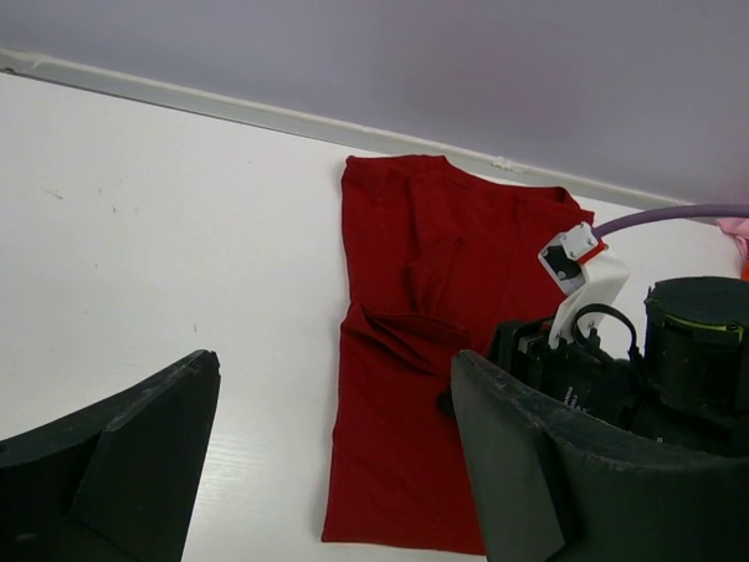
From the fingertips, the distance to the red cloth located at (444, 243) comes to 379 millimetres.
